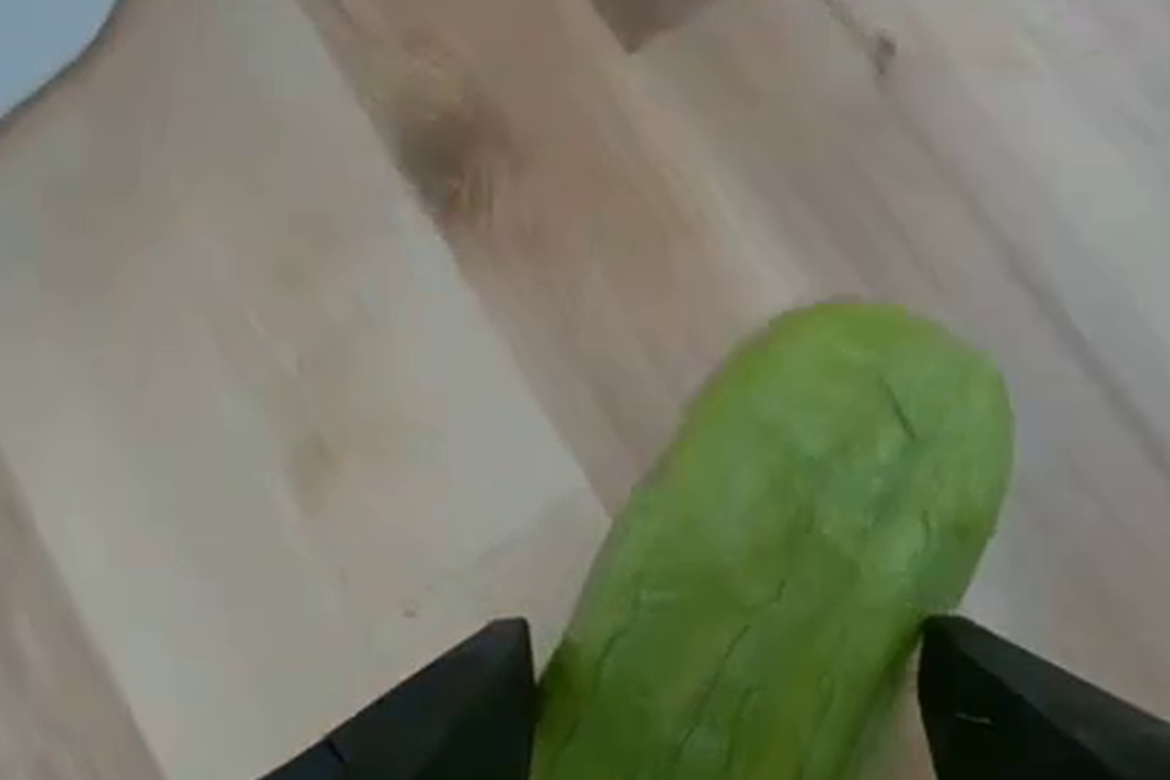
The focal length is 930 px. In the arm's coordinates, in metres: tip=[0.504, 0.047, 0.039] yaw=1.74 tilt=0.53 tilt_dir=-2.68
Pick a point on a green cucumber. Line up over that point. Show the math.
Green cucumber: at (807, 523)
Spot straight below the gripper: (733, 662)
Gap right in the image ≈ 0.009 m
Gap up in the image ≈ 0.016 m
Image right, in the arm's axes = (cos(yaw), sin(yaw)) = (cos(1.74), sin(1.74)) = (-0.168, 0.986)
Image up, in the arm's axes = (-sin(yaw), cos(yaw)) = (-0.986, -0.168)
Move = gap right * image right + gap up * image up = 0.009 * (-0.168, 0.986) + 0.016 * (-0.986, -0.168) = (-0.017, 0.006) m
Goal = tip + move = (0.504, 0.047) + (-0.017, 0.006) = (0.487, 0.053) m
Length of the move = sqrt((-0.017)^2 + 0.006^2) = 0.018 m
Already lined up (within 0.02 m)? 0.018 < 0.02, so yes
